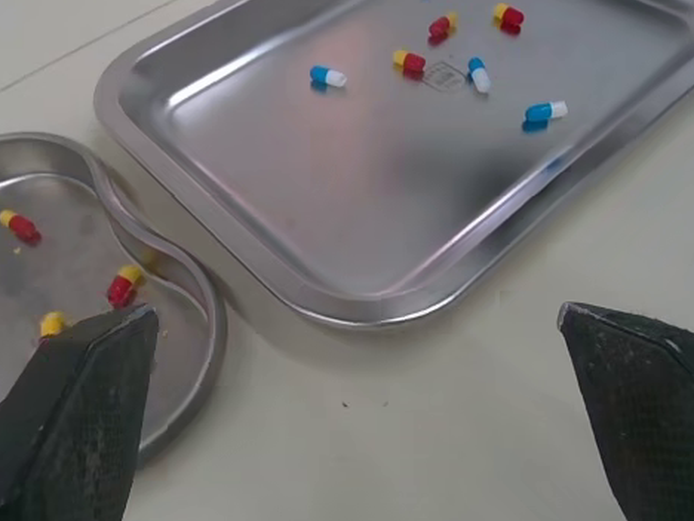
1. distance from the point at 67,437 to the point at 490,318 in m?
0.179 meters
2. distance from the point at 202,503 to the point at 691,74 in m?
0.263 meters
3. distance from the point at 341,318 to the point at 319,141 in m?
0.114 meters
4. How far does the point at 202,503 lie from the point of view of this shot in m?
0.184 meters
5. What is the depth value of the point at 490,318 in m?
0.221 meters
